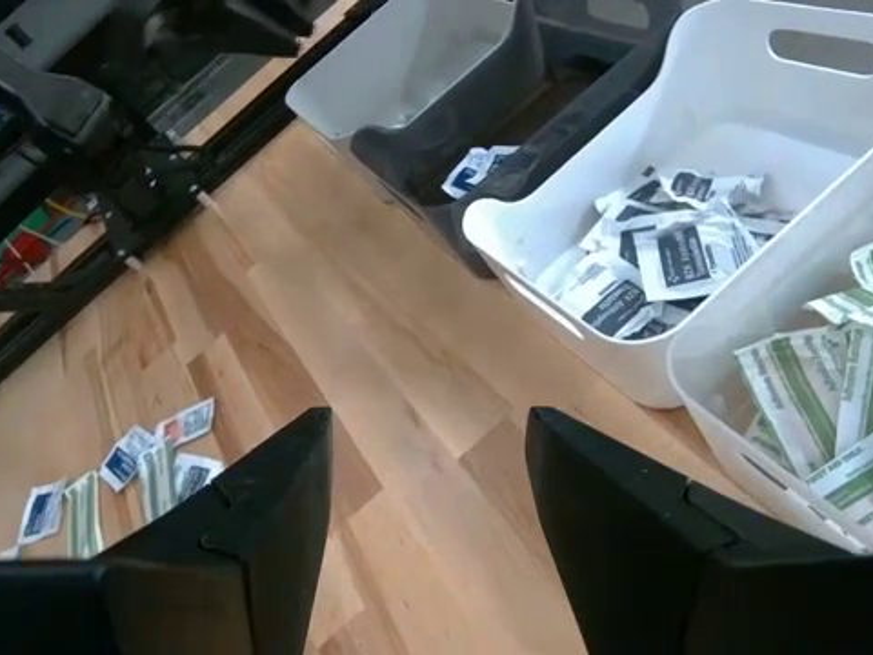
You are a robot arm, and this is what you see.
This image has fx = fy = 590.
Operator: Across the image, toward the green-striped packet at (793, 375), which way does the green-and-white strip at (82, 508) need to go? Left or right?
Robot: right
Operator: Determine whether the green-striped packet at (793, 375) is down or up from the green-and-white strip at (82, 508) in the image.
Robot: up
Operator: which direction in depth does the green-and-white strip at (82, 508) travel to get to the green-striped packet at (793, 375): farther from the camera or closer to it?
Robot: closer
